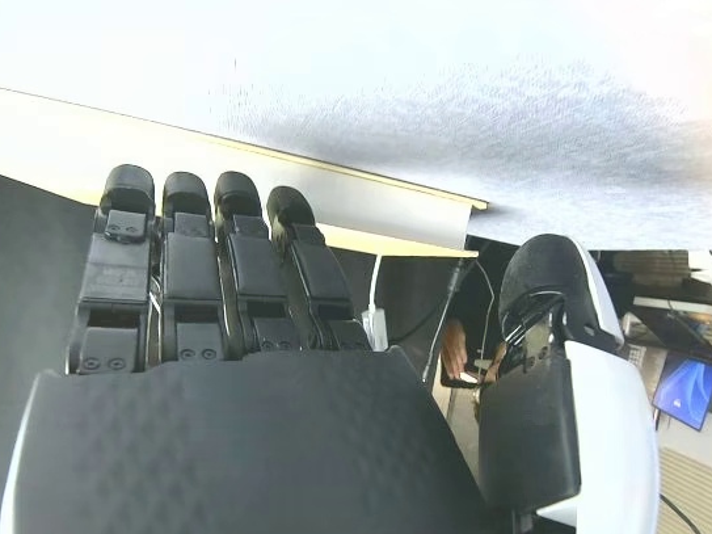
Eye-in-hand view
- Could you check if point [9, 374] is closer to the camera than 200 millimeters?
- No.
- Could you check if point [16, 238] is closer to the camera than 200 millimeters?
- No.
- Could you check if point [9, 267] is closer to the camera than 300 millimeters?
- No.
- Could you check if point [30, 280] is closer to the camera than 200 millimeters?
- No.
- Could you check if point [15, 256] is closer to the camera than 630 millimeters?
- Yes.
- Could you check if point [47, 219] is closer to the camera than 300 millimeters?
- No.
